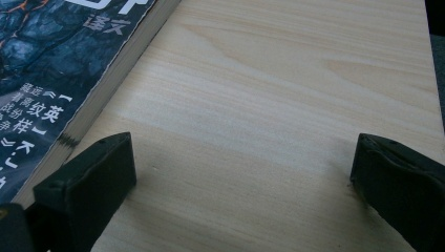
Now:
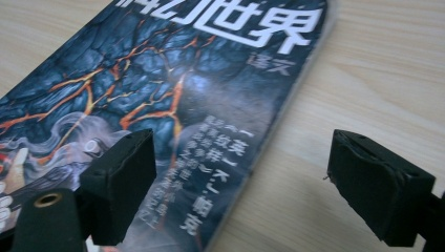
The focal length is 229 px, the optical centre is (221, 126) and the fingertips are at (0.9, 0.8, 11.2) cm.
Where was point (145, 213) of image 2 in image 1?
out of view
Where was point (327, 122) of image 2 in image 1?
[168, 81]
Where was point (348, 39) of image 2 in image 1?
[201, 2]
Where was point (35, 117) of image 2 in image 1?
out of view
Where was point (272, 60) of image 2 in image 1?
[110, 21]
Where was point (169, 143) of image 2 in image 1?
out of view
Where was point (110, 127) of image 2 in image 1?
out of view
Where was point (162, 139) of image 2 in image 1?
out of view
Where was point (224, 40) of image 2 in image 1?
[60, 2]
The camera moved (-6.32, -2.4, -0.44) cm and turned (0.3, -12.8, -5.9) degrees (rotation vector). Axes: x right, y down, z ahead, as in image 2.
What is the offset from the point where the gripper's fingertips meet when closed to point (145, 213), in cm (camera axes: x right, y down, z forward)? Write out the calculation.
In image 1: out of view, so can't triangulate
Estimated depth ~ 12.2 cm
Right of the camera = (x - centre x) * depth / focal length = (145 - 221) * 12.2 / 229 = -4.0 cm
Down from the camera = (y - centre y) * depth / focal length = (213 - 126) * 12.2 / 229 = 4.6 cm
From the fingertips = (right, down, depth) - fingertips = (-4.0, 4.6, 12.2) - (0.9, 0.8, 11.2) = (-4.9, 3.8, 1.0) cm
Between the fingers? no
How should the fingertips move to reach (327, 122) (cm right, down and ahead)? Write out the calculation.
In image 1: (168, 81)
Lens distortion: small
With the camera's turn undone = (168, 81) rotated by (-0.3, 12.8, 5.9) degrees = (225, 81)
Disparity in x = 225 - 327 = -102 px
Pixels from centre = 225 - 221 = 4 px
Depth = (focal length * move right - pixels from centre * move ahead) / disparity = (229 * (-6.32) - 4 * (-0.44)) / (-102) = (-1447.28 - (-1.76)) / (-102) = -1445.52 / (-102) = 14.2 cm
Right of the camera = (x - centre x) * depth / focal length = (327 - 221) * 14.2 / 229 = 6.6 cm
Down from the camera = (y - centre y) * depth / focal length = (122 - 126) * 14.2 / 229 = -0.2 cm
From the fingertips = (right, down, depth) - fingertips = (6.6, -0.2, 14.2) - (0.9, 0.8, 11.2) = (5.7, -1.0, 3.0) cm
Between the fingers? no
